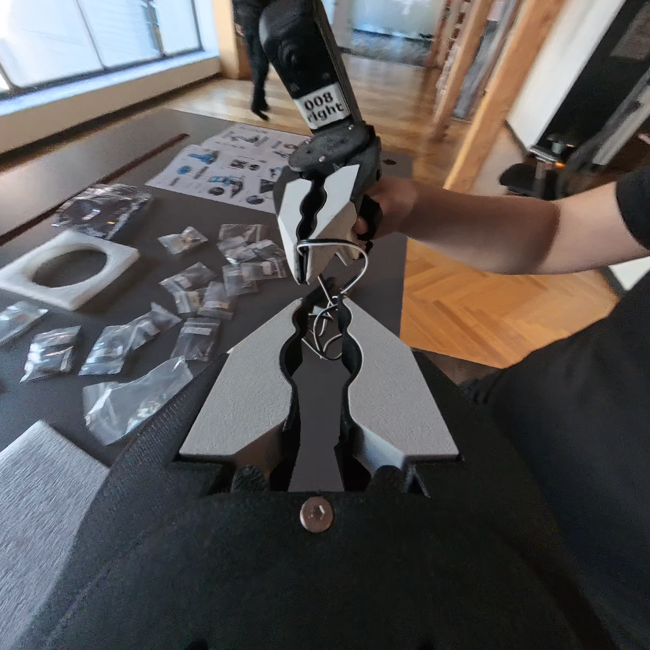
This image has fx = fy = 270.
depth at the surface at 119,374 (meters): 0.289
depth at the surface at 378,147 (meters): 0.211
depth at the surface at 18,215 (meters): 0.436
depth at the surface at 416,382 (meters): 0.083
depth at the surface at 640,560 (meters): 0.231
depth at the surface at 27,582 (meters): 0.187
